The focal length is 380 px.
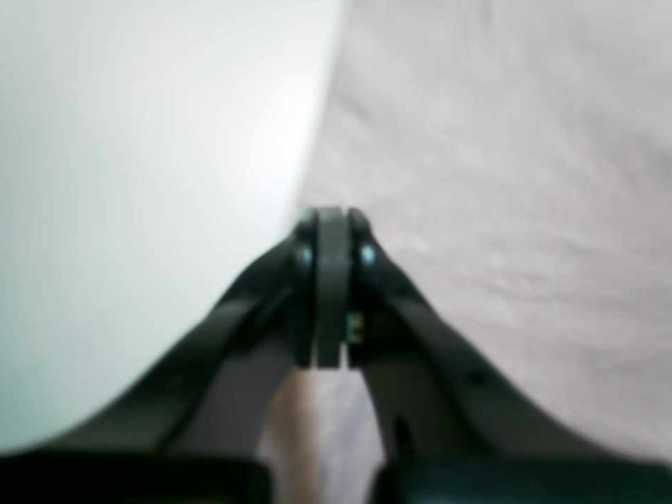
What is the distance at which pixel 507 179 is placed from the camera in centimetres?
19.1

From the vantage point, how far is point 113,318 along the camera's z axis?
6.35 inches

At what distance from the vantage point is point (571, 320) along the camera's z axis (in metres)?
0.185

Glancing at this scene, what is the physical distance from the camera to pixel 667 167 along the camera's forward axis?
20.2cm

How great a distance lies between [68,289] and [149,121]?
8.3 cm

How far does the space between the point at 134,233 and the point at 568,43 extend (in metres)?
0.235

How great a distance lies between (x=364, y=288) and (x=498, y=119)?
146 millimetres

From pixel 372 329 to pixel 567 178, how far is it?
158 mm

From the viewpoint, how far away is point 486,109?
193 mm

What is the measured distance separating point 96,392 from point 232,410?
12.5cm

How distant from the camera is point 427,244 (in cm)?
18.3

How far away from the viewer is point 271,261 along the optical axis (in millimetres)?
93

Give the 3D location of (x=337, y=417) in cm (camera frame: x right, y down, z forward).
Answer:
(0.0, 7.3, 16.7)

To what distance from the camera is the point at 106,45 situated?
0.570ft

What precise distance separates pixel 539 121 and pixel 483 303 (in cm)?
9.7

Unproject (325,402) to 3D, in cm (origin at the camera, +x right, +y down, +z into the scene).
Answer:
(-0.5, 6.7, 16.8)

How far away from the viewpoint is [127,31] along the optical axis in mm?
176

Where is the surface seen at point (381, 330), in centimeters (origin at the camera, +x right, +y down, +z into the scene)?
(1.0, 1.8, 8.7)
